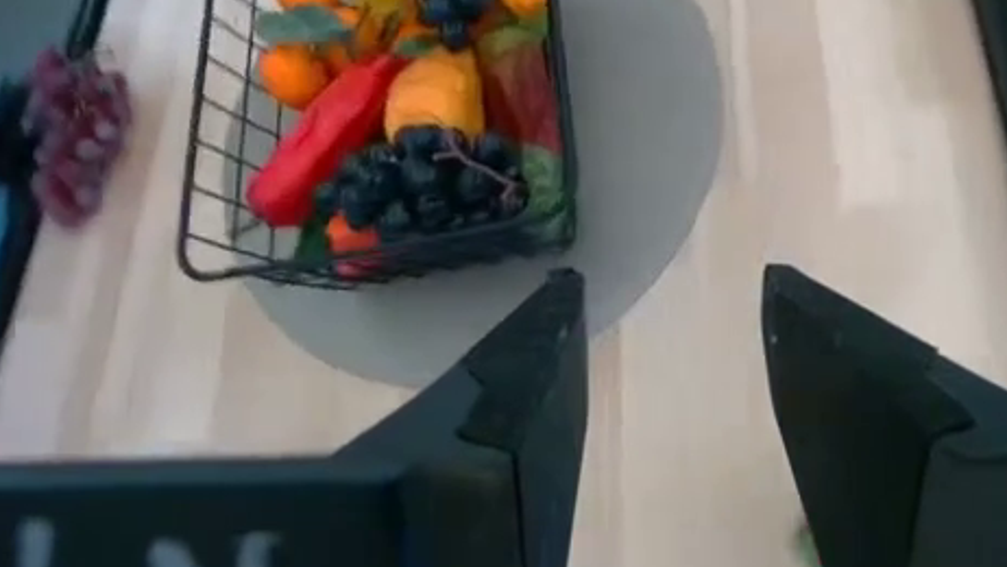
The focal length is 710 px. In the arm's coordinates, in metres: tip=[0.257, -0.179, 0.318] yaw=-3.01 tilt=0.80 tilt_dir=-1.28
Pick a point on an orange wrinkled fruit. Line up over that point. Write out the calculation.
Orange wrinkled fruit: at (295, 77)
Spot straight below the gripper: (720, 452)
Offset right in the picture ≈ -0.247 m
Offset up in the picture ≈ 0.215 m
Picture right, in the arm's axes = (cos(yaw), sin(yaw)) = (cos(-3.01), sin(-3.01)) = (-0.991, -0.131)
Picture up, in the arm's axes = (-sin(yaw), cos(yaw)) = (0.131, -0.991)
Move = offset right * picture right + offset up * picture up = -0.247 * (-0.991, -0.131) + 0.215 * (0.131, -0.991) = (0.273, -0.181) m
New position = tip + move = (0.257, -0.179) + (0.273, -0.181) = (0.530, -0.360) m
Length of the move = sqrt(0.273^2 + (-0.181)^2) = 0.328 m
Lined up before the move (within 0.02 m)? 0.328 >= 0.02, so no
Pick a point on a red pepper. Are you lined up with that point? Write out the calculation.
Red pepper: at (338, 123)
Spot straight below the gripper: (720, 452)
Offset right in the picture ≈ -0.218 m
Offset up in the picture ≈ 0.186 m
Picture right, in the arm's axes = (cos(yaw), sin(yaw)) = (cos(-3.01), sin(-3.01)) = (-0.991, -0.131)
Picture up, in the arm's axes = (-sin(yaw), cos(yaw)) = (0.131, -0.991)
Move = offset right * picture right + offset up * picture up = -0.218 * (-0.991, -0.131) + 0.186 * (0.131, -0.991) = (0.240, -0.156) m
New position = tip + move = (0.257, -0.179) + (0.240, -0.156) = (0.497, -0.335) m
Length of the move = sqrt(0.240^2 + (-0.156)^2) = 0.286 m
Lined up (within 0.02 m)? 0.286 >= 0.02, so no
